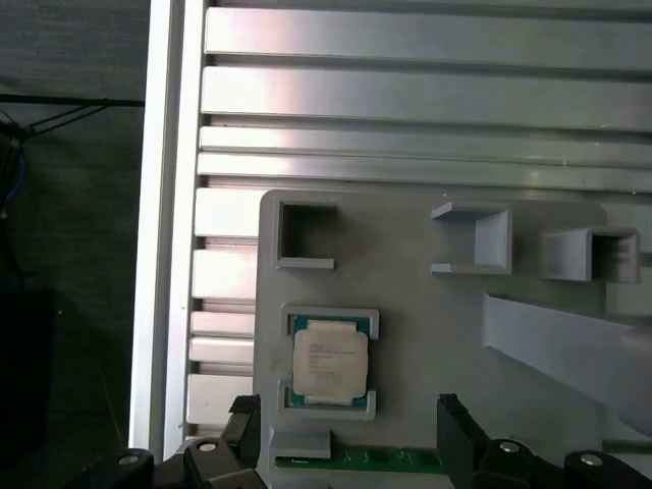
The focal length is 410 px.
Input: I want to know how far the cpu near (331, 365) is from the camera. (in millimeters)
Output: 237 millimeters
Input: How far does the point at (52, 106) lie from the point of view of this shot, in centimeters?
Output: 103.7 centimeters
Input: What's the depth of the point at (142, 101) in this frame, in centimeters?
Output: 107.1 centimeters
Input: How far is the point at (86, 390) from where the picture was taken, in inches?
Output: 42.9 inches
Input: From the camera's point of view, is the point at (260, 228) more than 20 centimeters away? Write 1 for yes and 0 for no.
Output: 1
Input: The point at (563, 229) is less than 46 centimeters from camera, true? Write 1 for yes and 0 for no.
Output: 1
